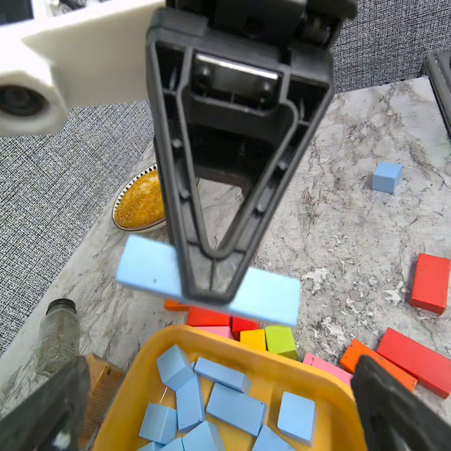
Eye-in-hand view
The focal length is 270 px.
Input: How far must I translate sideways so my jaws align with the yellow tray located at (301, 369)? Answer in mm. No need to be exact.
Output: right by 75 millimeters
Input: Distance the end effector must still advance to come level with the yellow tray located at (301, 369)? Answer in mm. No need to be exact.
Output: 91 millimeters
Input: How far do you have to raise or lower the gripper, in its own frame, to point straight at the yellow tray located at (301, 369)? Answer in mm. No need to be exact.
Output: down by 131 millimeters
